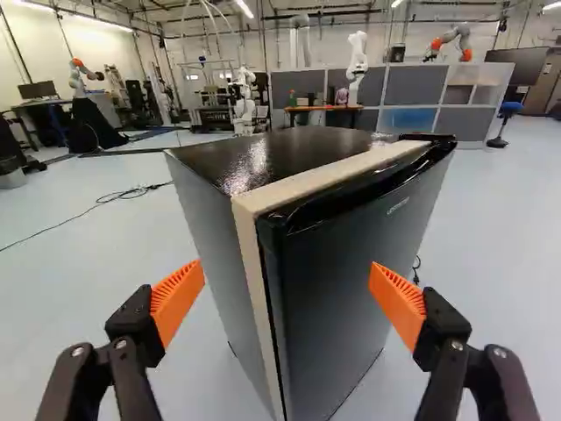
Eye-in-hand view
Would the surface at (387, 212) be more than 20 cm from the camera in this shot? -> Yes.
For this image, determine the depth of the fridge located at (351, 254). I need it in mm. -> Approximately 296 mm.
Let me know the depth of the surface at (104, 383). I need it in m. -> Approximately 0.104 m.
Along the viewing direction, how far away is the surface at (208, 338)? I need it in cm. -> Approximately 88.2 cm.
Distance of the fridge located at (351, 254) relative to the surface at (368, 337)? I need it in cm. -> Approximately 39.2 cm.
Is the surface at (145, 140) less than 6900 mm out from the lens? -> Yes.
